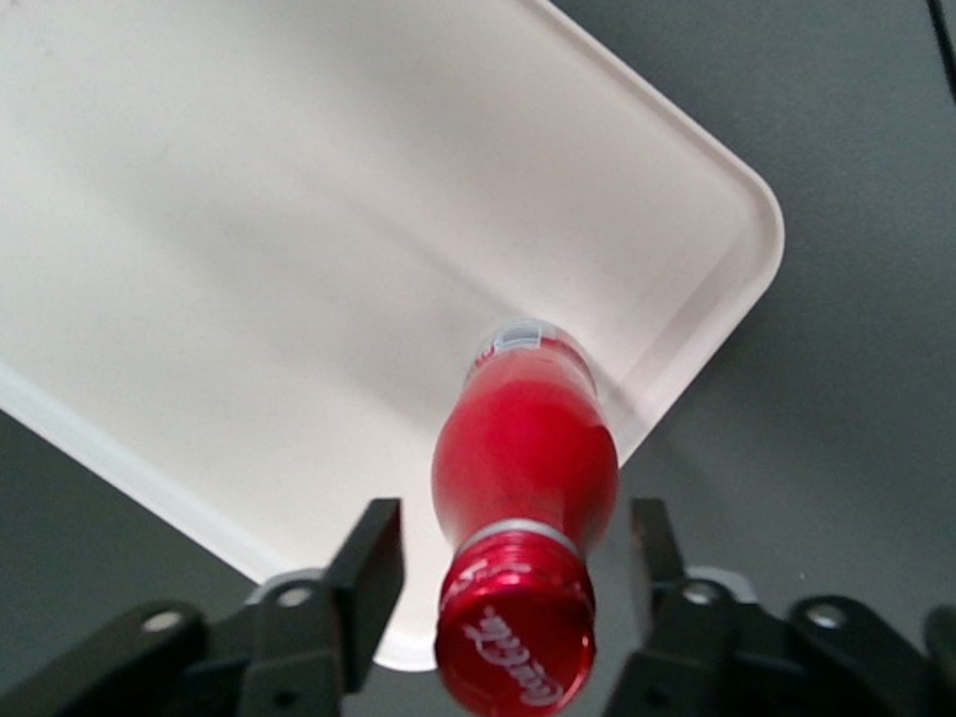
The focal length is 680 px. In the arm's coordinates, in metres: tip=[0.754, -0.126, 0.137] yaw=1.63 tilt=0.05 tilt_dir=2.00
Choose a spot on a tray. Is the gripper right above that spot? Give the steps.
Tray: at (239, 172)
Where the gripper would land: (506, 531)
Gap right in the image: about -0.107 m
Gap up in the image: about 0.091 m
Image right, in the arm's axes = (cos(yaw), sin(yaw)) = (cos(1.63), sin(1.63)) = (-0.059, 0.998)
Image up, in the arm's axes = (-sin(yaw), cos(yaw)) = (-0.998, -0.059)
Move = gap right * image right + gap up * image up = -0.107 * (-0.059, 0.998) + 0.091 * (-0.998, -0.059) = (-0.085, -0.112) m
Target = tip + move = (0.754, -0.126) + (-0.085, -0.112) = (0.669, -0.238) m
Length of the move = sqrt((-0.085)^2 + (-0.112)^2) = 0.141 m
Lined up (within 0.02 m)? 0.141 >= 0.02, so no
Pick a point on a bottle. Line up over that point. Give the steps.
Bottle: at (524, 464)
Where the gripper would land: (506, 531)
Gap right in the image: about 0.005 m
Gap up in the image: about 0.014 m
Image right, in the arm's axes = (cos(yaw), sin(yaw)) = (cos(1.63), sin(1.63)) = (-0.059, 0.998)
Image up, in the arm's axes = (-sin(yaw), cos(yaw)) = (-0.998, -0.059)
Move = gap right * image right + gap up * image up = 0.005 * (-0.059, 0.998) + 0.014 * (-0.998, -0.059) = (-0.014, 0.004) m
Target = tip + move = (0.754, -0.126) + (-0.014, 0.004) = (0.740, -0.122) m
Length of the move = sqrt((-0.014)^2 + 0.004^2) = 0.015 m
Lined up already (within 0.02 m)? 0.015 < 0.02, so yes
